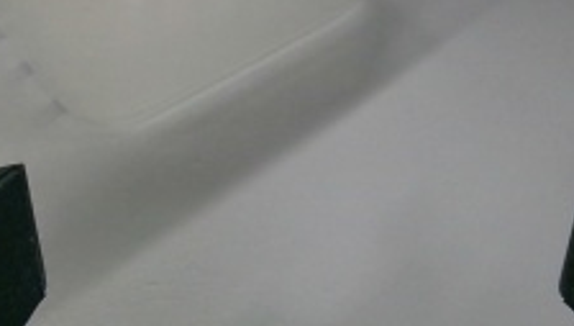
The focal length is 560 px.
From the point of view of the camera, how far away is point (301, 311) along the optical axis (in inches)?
5.76

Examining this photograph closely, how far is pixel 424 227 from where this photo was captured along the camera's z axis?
164 millimetres

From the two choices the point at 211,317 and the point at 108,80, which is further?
the point at 108,80

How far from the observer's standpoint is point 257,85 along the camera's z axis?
0.654 feet

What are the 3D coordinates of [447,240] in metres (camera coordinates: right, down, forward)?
(0.046, 0.022, 0.162)

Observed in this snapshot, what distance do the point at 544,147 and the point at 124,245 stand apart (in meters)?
0.137

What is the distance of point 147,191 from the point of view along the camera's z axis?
0.169 m

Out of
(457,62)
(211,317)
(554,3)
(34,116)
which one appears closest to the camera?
(211,317)

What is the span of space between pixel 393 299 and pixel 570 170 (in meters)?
0.076

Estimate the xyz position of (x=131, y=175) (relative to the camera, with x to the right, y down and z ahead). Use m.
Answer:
(-0.049, 0.004, 0.173)

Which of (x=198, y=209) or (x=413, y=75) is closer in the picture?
(x=198, y=209)

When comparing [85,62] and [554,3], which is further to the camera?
[554,3]

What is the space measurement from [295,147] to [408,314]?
6.4 centimetres

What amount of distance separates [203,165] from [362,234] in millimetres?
54

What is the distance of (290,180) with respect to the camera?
174mm

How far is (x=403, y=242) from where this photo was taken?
0.161 m

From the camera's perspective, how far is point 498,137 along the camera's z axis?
0.615 ft

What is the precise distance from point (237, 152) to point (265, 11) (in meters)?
0.048

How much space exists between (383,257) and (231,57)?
86 millimetres

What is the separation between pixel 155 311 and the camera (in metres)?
0.145

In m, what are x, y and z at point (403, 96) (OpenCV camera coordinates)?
(0.040, -0.023, 0.198)

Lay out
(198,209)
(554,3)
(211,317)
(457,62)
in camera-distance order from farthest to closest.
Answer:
(554,3) → (457,62) → (198,209) → (211,317)

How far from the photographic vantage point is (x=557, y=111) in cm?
19.6
